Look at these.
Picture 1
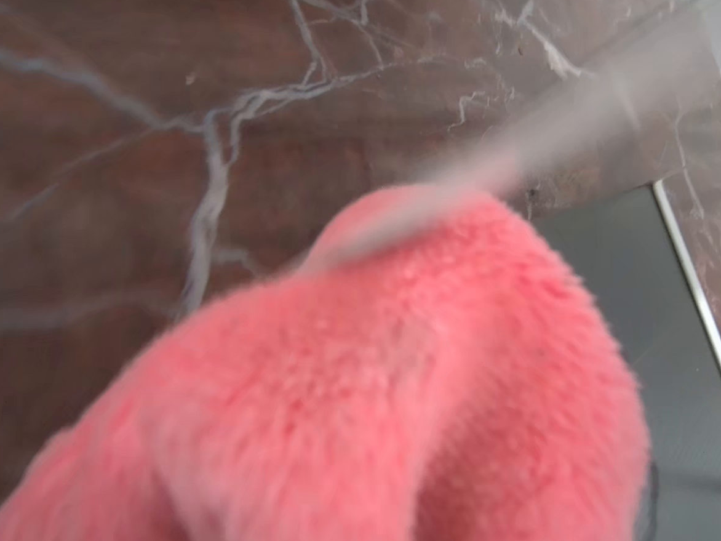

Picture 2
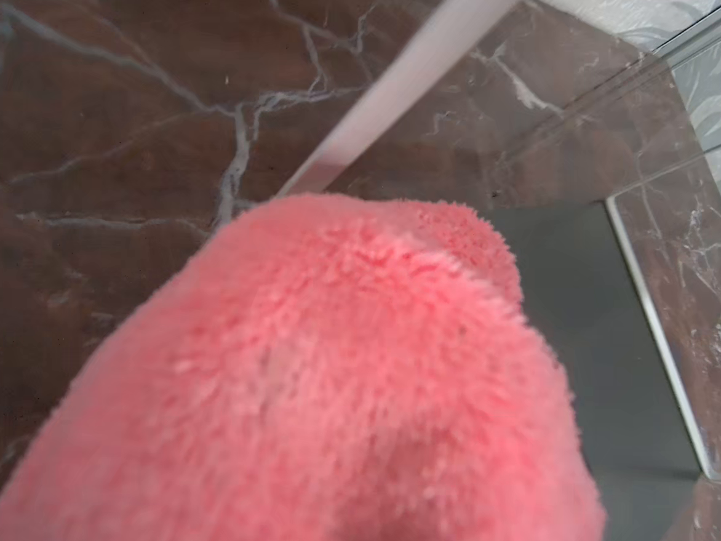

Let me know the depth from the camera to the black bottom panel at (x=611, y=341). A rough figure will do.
28 cm
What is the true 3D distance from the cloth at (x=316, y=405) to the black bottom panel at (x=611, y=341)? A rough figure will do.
29 cm
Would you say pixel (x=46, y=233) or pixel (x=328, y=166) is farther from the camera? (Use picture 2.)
Pixel (x=46, y=233)
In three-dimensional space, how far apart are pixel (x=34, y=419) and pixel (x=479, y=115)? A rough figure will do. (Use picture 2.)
26 cm
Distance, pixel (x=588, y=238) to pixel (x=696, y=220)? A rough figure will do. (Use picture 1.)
19 cm
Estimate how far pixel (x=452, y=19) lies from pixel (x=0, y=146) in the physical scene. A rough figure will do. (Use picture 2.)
13 cm
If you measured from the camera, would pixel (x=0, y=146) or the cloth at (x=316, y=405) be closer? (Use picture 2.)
The cloth at (x=316, y=405)
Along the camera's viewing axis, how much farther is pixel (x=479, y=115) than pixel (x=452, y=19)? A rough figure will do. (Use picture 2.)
20 cm
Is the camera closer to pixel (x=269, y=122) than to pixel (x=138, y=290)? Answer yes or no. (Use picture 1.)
No
